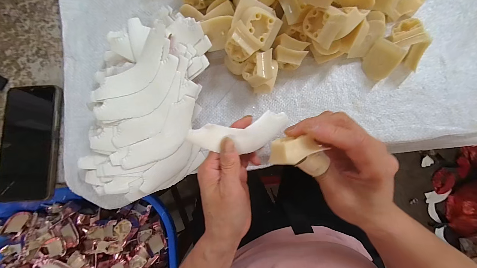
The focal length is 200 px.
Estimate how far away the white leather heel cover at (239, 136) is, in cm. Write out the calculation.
Opposite edges: (189, 141), (288, 119)
Real size ≈ 11.0 cm
Apparent size = √((288 − 189)² + (141 − 119)²) = 101 px
Depth = focal length × real size / apparent size = 200 × 11.0 / 101 = 21.8 cm
